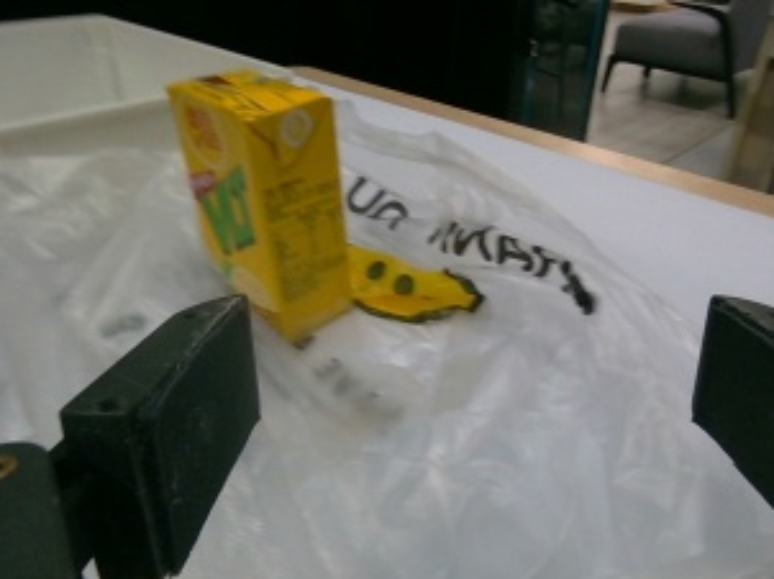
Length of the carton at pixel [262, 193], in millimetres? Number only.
117
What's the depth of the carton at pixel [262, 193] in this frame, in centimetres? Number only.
21.8
